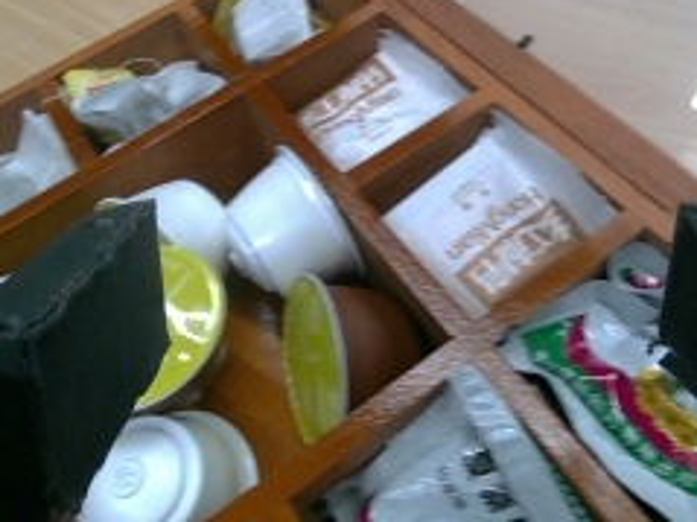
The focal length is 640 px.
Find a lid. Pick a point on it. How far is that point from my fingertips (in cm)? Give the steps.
Where the fingertips would meet: pixel (410, 232), depth ≈ 11.2 cm
Lid: pixel (196, 304), depth ≈ 18.3 cm
Ahead = object depth − fingertip depth = 18.3 − 11.2 = 7.1 cm
Right of the fingertips ≈ -5.6 cm
Down from the fingertips ≈ 2.5 cm
Total distance = √(ahead² + right² + down²) = √(7.1² + (-5.6)² + 2.5²) = 9.4 cm
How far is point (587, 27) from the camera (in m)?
0.293
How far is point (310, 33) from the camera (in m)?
0.248
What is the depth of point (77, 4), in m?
0.369
